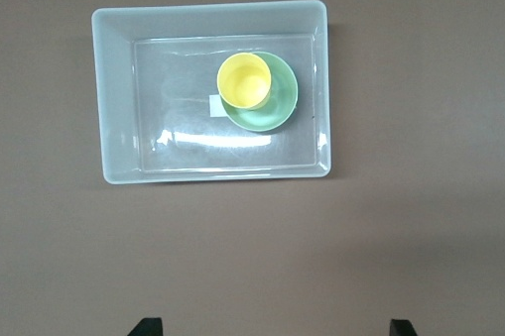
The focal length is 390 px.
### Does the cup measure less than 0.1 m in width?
yes

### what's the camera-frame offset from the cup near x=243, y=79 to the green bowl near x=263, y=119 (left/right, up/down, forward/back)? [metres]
right: 0.025 m, then down: 0.051 m, then forward: 0.033 m

